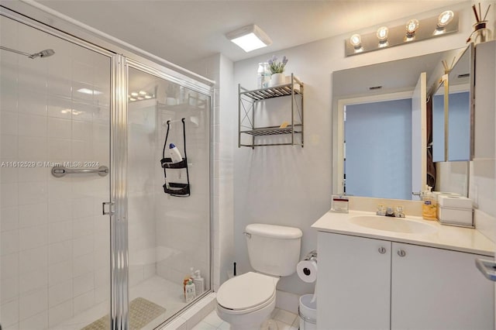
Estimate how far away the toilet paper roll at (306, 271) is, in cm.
161.0
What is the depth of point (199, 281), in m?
2.047
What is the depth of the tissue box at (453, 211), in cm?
131.8
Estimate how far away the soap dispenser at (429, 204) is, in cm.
147.1
